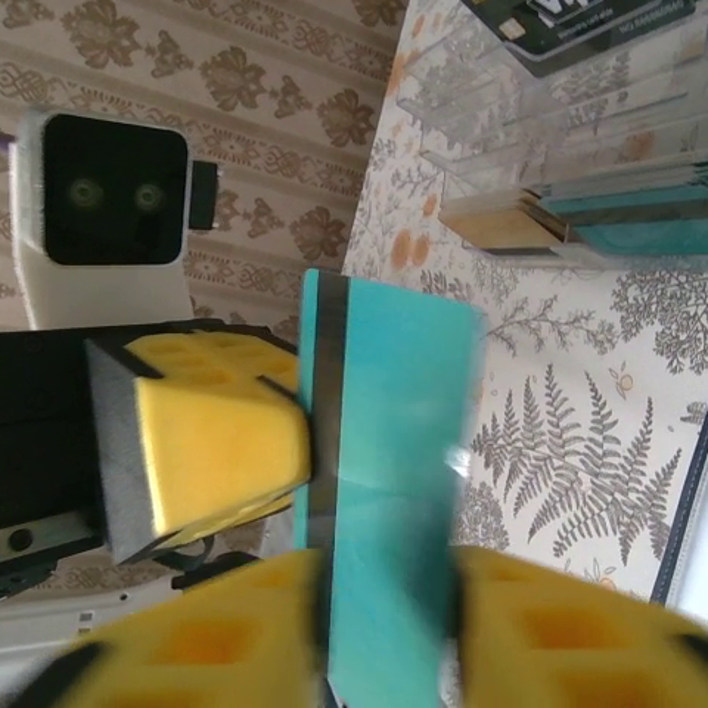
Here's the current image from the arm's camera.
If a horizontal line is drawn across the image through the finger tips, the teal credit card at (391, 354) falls above it.
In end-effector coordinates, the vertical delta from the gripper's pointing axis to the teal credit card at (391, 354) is 33 millimeters up.
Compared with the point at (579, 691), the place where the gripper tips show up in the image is higher.
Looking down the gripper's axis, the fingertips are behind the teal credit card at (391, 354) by 14 millimeters.
